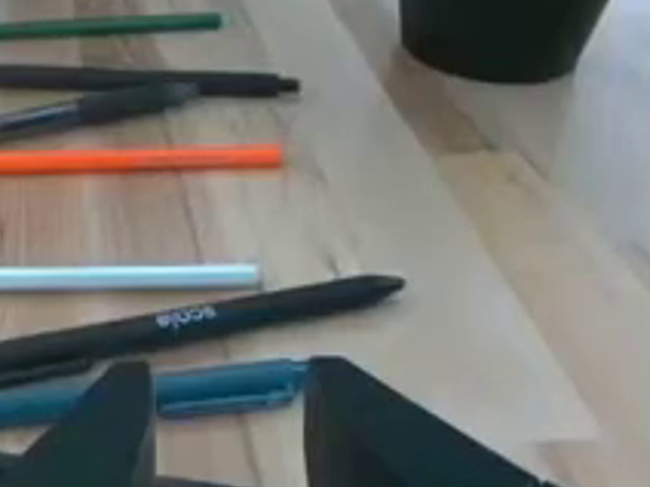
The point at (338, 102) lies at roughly 44cm from the camera.
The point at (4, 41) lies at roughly 46cm from the camera.
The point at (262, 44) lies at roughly 48cm from the camera.
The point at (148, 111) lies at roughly 41cm from the camera.
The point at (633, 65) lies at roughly 49cm from the camera.
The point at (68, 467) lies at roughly 7cm from the camera.
